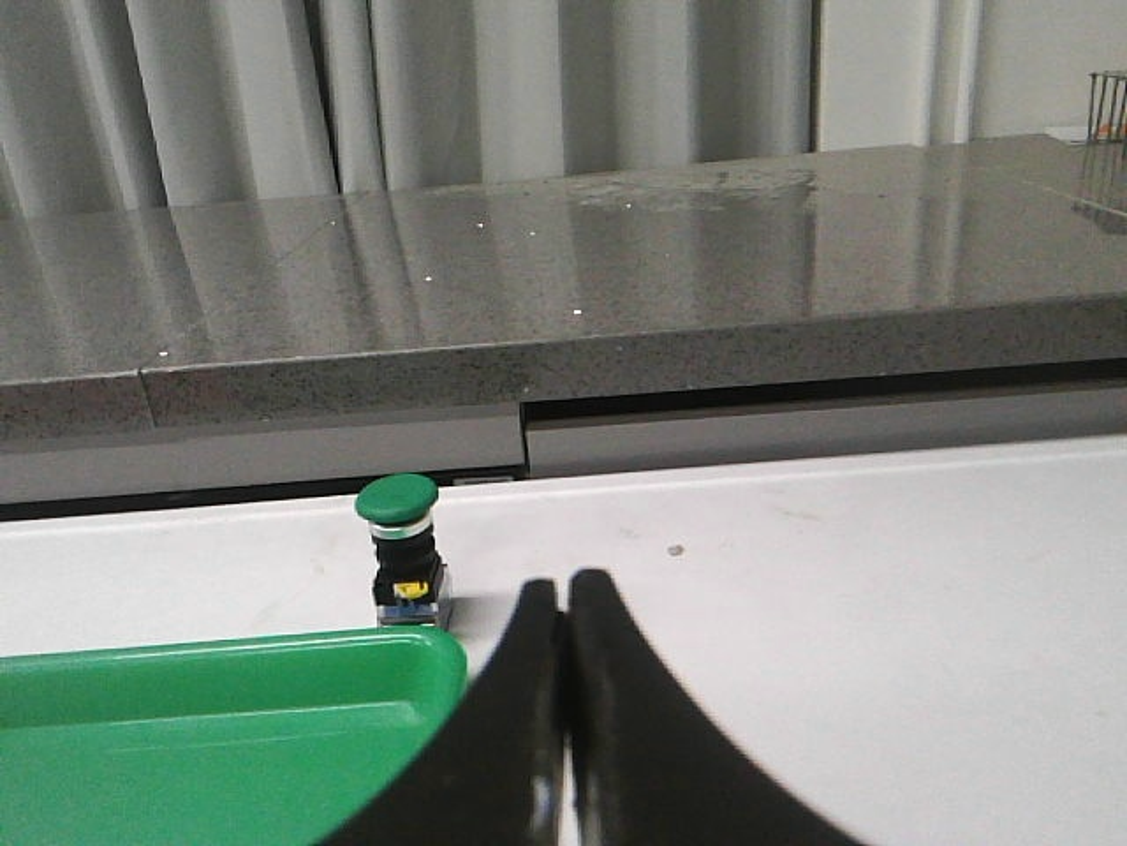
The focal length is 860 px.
(1) Tell me how wide the green button is. (Unit: cm) Tell me briefly.
Solution: The green button: about 3.6 cm.
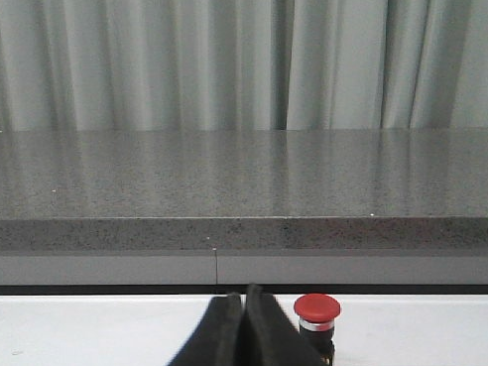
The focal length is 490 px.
(2) Tell me how wide the red button is. (Unit: cm) Tell me briefly.
Solution: The red button: about 3.7 cm.
